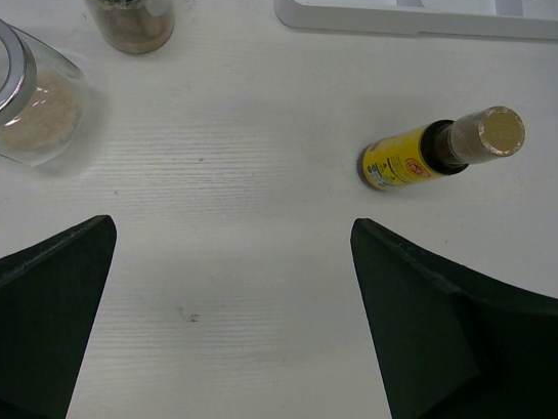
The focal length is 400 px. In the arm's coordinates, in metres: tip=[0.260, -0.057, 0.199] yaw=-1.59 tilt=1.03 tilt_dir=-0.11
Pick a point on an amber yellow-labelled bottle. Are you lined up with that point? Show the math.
Amber yellow-labelled bottle: pixel (439, 150)
Going straight down, the gripper lands at: (208, 231)
Error right in the image: about 0.134 m
Error up in the image: about 0.048 m
Image right, in the arm's axes = (cos(yaw), sin(yaw)) = (cos(-1.59), sin(-1.59)) = (-0.019, -1.000)
Image up, in the arm's axes = (-sin(yaw), cos(yaw)) = (1.000, -0.019)
Move = error right * image right + error up * image up = 0.134 * (-0.019, -1.000) + 0.048 * (1.000, -0.019) = (0.045, -0.135) m
Goal = tip + move = (0.260, -0.057) + (0.045, -0.135) = (0.305, -0.192) m
Distance to move = sqrt(0.045^2 + (-0.135)^2) = 0.142 m
Lined up (within 0.02 m)? 0.142 >= 0.02, so no
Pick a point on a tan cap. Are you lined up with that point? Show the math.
Tan cap: pixel (489, 134)
Going straight down, the gripper lands at: (208, 231)
Error right in the image: about 0.138 m
Error up in the image: about 0.048 m
Image right, in the arm's axes = (cos(yaw), sin(yaw)) = (cos(-1.59), sin(-1.59)) = (-0.019, -1.000)
Image up, in the arm's axes = (-sin(yaw), cos(yaw)) = (1.000, -0.019)
Move = error right * image right + error up * image up = 0.138 * (-0.019, -1.000) + 0.048 * (1.000, -0.019) = (0.045, -0.139) m
Goal = tip + move = (0.260, -0.057) + (0.045, -0.139) = (0.305, -0.196) m
Distance to move = sqrt(0.045^2 + (-0.139)^2) = 0.146 m
Lined up (within 0.02 m)? 0.146 >= 0.02, so no
